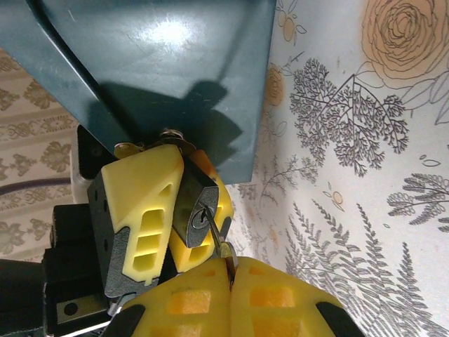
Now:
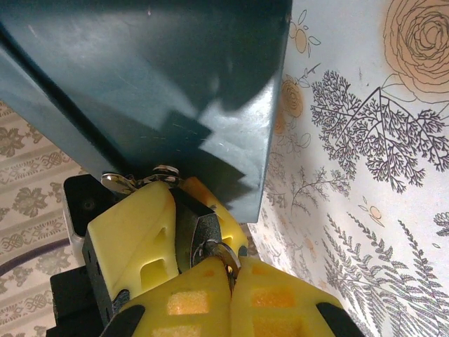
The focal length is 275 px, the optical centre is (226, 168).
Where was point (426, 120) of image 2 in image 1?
[390, 105]
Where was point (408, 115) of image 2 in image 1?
[376, 101]
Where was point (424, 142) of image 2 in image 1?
[387, 126]
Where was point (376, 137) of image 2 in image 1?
[346, 123]
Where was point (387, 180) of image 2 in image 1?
[351, 164]
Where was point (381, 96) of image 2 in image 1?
[354, 83]
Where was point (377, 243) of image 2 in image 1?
[336, 229]
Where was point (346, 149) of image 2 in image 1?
[318, 136]
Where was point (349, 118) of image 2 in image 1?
[323, 105]
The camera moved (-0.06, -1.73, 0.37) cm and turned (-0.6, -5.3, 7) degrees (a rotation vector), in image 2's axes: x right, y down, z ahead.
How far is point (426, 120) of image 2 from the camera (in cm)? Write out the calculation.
Match in image 1: (390, 105)
Lens distortion: small
With the camera's turn undone = (390, 105) rotated by (0.6, 5.3, -7) degrees = (417, 76)
Disparity in y = 76 − 120 = -44 px
Pixels from centre = 76 − 168 = -92 px
Depth = (focal length × move down − pixels from centre × move ahead) / disparity = (275 × (-1.73) − (-92) × 0.37) / (-44) = (-475.75 − (-34.04)) / (-44) = -441.71 / (-44) = 10.0 cm
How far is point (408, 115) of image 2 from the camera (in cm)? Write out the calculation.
Match in image 1: (376, 101)
Lens distortion: small
With the camera's turn undone = (376, 101) rotated by (0.6, 5.3, -7) degrees = (401, 74)
Disparity in y = 74 − 115 = -41 px
Pixels from centre = 74 − 168 = -94 px
Depth = (focal length × move down − pixels from centre × move ahead) / disparity = (275 × (-1.73) − (-94) × 0.37) / (-41) = (-475.75 − (-34.78)) / (-41) = -440.97 / (-41) = 10.8 cm
